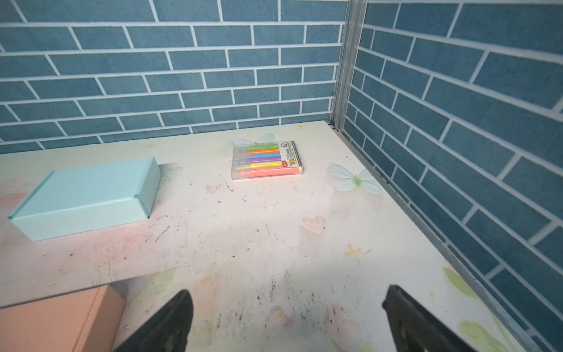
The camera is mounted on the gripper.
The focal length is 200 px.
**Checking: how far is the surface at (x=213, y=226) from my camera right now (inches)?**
12.1

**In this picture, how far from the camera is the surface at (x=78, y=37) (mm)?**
390

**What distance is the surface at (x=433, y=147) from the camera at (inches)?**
13.3

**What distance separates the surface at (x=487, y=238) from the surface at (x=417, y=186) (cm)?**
12.7

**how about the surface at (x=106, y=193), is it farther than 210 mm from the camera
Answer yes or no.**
Yes.

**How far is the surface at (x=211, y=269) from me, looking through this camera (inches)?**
10.2

